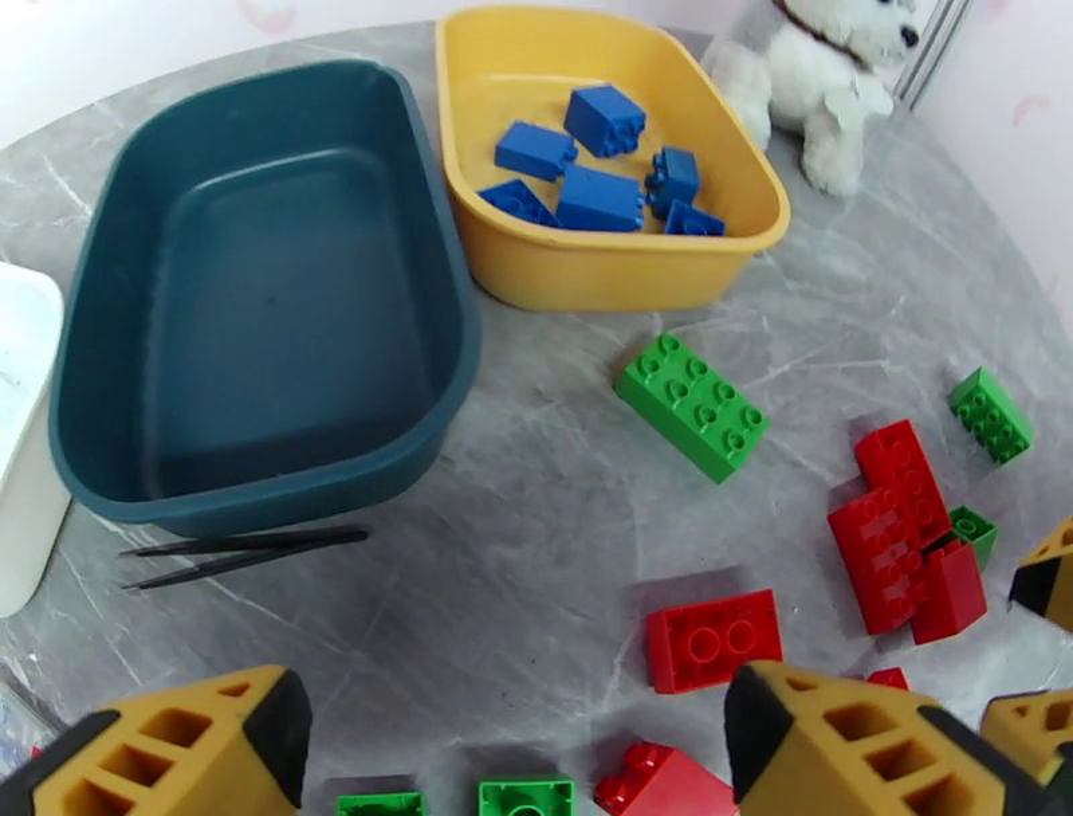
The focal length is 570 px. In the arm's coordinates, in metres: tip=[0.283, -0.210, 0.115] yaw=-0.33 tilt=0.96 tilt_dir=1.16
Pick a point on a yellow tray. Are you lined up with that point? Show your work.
Yellow tray: at (511, 63)
Going straight down, the gripper lands at: (491, 692)
Gap right in the image ~ -0.001 m
Gap up in the image ~ 0.381 m
Image right, in the arm's axes = (cos(yaw), sin(yaw)) = (cos(-0.33), sin(-0.33)) = (0.946, -0.324)
Image up, in the arm's axes = (-sin(yaw), cos(yaw)) = (0.324, 0.946)
Move = gap right * image right + gap up * image up = -0.001 * (0.946, -0.324) + 0.381 * (0.324, 0.946) = (0.122, 0.361) m
Goal = tip + move = (0.283, -0.210) + (0.122, 0.361) = (0.405, 0.151) m
Distance to move = sqrt(0.122**2 + 0.361**2) = 0.381 m
Lined up (within 0.02 m)? 0.381 >= 0.02, so no
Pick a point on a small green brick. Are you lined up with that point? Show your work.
Small green brick: at (698, 412)
Going straight down, the gripper lands at: (491, 692)
Gap right in the image ~ 0.081 m
Gap up in the image ~ 0.107 m
Image right, in the arm's axes = (cos(yaw), sin(yaw)) = (cos(-0.33), sin(-0.33)) = (0.946, -0.324)
Image up, in the arm's axes = (-sin(yaw), cos(yaw)) = (0.324, 0.946)
Move = gap right * image right + gap up * image up = 0.081 * (0.946, -0.324) + 0.107 * (0.324, 0.946) = (0.111, 0.075) m
Goal = tip + move = (0.283, -0.210) + (0.111, 0.075) = (0.394, -0.135) m
Distance to move = sqrt(0.111**2 + 0.075**2) = 0.134 m
Lined up (within 0.02 m)? 0.134 >= 0.02, so no
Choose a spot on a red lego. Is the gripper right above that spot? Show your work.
Red lego: at (698, 644)
Going straight down, the gripper lands at: (491, 692)
Gap right in the image ~ 0.073 m
Gap up in the image ~ 0.015 m
Image right, in the arm's axes = (cos(yaw), sin(yaw)) = (cos(-0.33), sin(-0.33)) = (0.946, -0.324)
Image up, in the arm's axes = (-sin(yaw), cos(yaw)) = (0.324, 0.946)
Move = gap right * image right + gap up * image up = 0.073 * (0.946, -0.324) + 0.015 * (0.324, 0.946) = (0.074, -0.009) m
Goal = tip + move = (0.283, -0.210) + (0.074, -0.009) = (0.357, -0.219) m
Distance to move = sqrt(0.074**2 + (-0.009)**2) = 0.075 m
Lined up (within 0.02 m)? 0.075 >= 0.02, so no
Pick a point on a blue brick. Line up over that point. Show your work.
Blue brick: at (605, 120)
Going straight down, the gripper lands at: (491, 692)
Gap right in the image ~ 0.055 m
Gap up in the image ~ 0.291 m
Image right, in the arm's axes = (cos(yaw), sin(yaw)) = (cos(-0.33), sin(-0.33)) = (0.946, -0.324)
Image up, in the arm's axes = (-sin(yaw), cos(yaw)) = (0.324, 0.946)
Move = gap right * image right + gap up * image up = 0.055 * (0.946, -0.324) + 0.291 * (0.324, 0.946) = (0.146, 0.257) m
Goal = tip + move = (0.283, -0.210) + (0.146, 0.257) = (0.429, 0.047) m
Distance to move = sqrt(0.146**2 + 0.257**2) = 0.296 m
Lined up to begin with (within 0.02 m)? 0.296 >= 0.02, so no
